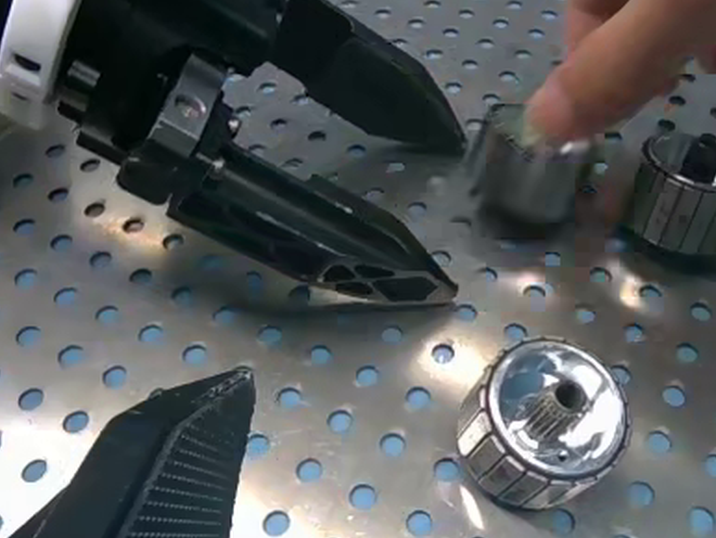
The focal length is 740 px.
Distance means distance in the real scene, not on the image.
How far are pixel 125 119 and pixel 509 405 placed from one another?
0.11 m

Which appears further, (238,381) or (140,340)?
(140,340)

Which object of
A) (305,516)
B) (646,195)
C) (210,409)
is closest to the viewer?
(210,409)

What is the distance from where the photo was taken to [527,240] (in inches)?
9.00

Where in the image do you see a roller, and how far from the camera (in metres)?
(542,423), 0.157 metres

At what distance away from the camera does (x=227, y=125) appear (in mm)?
183

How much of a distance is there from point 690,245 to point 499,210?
0.06 metres

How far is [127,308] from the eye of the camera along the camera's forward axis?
21.4 cm

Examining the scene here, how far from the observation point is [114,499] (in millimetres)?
68

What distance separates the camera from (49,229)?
234 millimetres

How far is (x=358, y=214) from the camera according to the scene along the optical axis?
7.90 inches

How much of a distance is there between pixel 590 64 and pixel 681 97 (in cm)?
12.6

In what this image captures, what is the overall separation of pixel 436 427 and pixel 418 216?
0.248 feet

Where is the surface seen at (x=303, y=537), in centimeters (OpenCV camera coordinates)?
(-1.3, 6.3, 16.9)

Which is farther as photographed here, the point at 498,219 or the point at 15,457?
the point at 498,219

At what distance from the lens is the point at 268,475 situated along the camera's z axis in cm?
18.0

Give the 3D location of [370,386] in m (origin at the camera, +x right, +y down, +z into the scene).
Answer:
(0.004, 0.032, 0.195)

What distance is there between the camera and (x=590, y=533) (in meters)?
0.17
